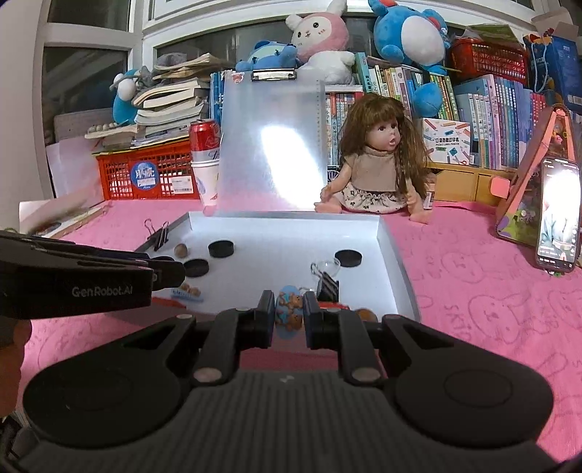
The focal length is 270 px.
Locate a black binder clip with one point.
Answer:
(327, 283)

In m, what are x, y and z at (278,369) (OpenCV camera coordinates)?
(-0.007, 0.104, 0.186)

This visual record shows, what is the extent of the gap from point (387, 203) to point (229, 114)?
0.384 m

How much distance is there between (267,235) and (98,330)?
0.266 m

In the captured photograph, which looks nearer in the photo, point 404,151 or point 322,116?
point 404,151

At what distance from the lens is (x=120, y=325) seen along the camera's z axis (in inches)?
8.71

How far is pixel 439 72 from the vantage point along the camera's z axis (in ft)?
1.675

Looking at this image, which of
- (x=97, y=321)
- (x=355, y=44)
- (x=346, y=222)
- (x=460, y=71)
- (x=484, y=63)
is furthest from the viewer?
(x=355, y=44)

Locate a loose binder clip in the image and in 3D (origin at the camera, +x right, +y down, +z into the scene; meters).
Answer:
(158, 235), at (-0.177, 0.004, 0.342)

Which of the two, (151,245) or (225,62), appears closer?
(151,245)

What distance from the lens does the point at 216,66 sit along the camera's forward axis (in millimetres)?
543

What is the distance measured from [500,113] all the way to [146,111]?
2.873 ft

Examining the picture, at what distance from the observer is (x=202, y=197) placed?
0.580m

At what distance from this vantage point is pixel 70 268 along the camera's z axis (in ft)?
0.250

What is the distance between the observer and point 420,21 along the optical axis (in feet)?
1.455

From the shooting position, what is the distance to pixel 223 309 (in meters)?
0.253

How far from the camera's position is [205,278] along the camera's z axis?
0.987 feet

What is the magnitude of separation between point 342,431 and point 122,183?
0.830m

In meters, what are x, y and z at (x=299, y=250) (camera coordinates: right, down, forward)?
(0.014, 0.024, 0.356)
